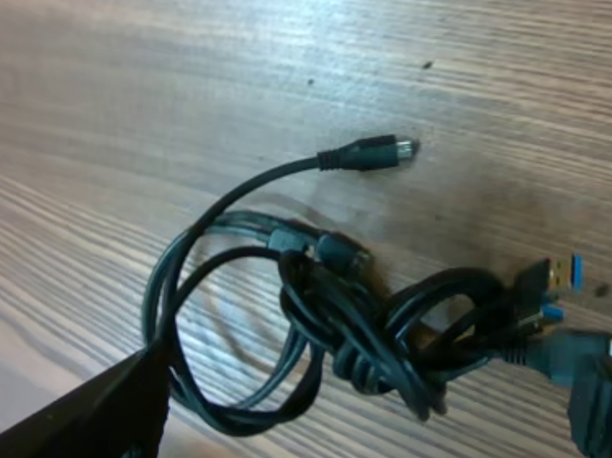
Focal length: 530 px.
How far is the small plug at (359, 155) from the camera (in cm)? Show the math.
Actual span ≈ 5.0 cm
Opposite edges: (320, 161), (415, 147)
Span in pixels = √((415 - 320)² + (161 - 147)²) = 96 px
Depth = focal length × actual span / span in pixels = 530 × 5.0 / 96 = 27.6 cm
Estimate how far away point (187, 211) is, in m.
0.317
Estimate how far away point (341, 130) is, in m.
0.270
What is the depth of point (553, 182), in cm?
23.1
